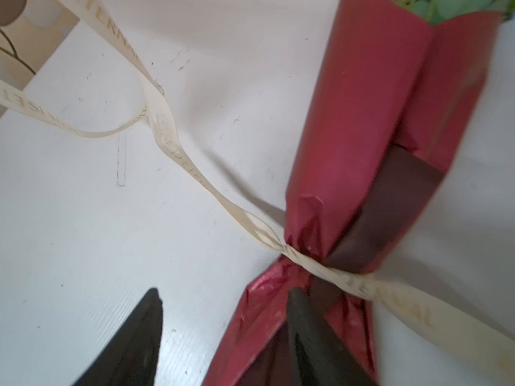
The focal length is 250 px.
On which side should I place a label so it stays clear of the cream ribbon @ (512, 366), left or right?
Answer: left
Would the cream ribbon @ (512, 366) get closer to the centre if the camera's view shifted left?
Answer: no
